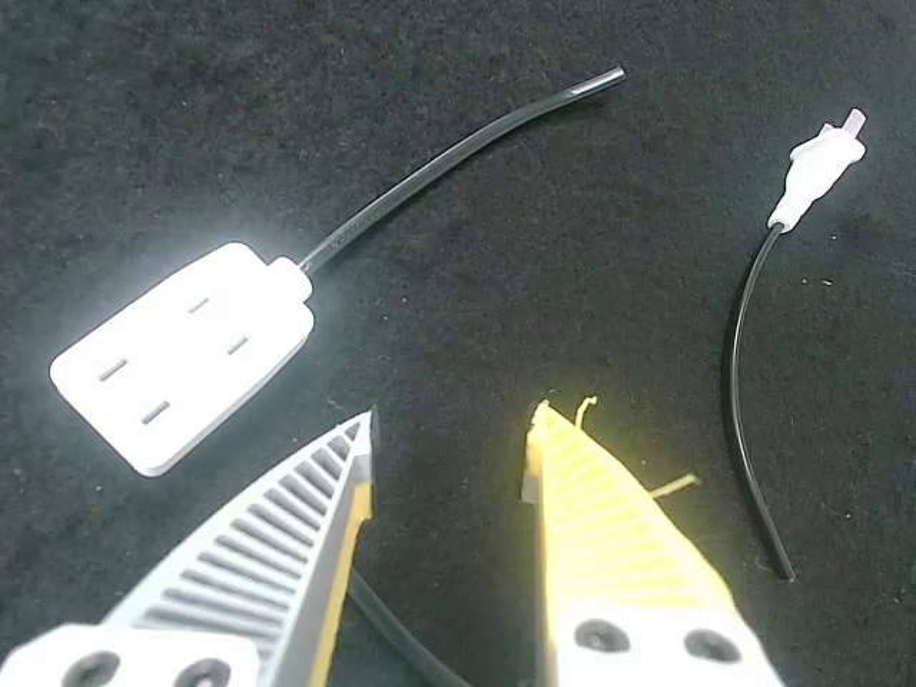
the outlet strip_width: 2.9 centimeters.
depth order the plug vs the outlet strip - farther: The plug.
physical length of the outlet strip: 5.3 centimeters.
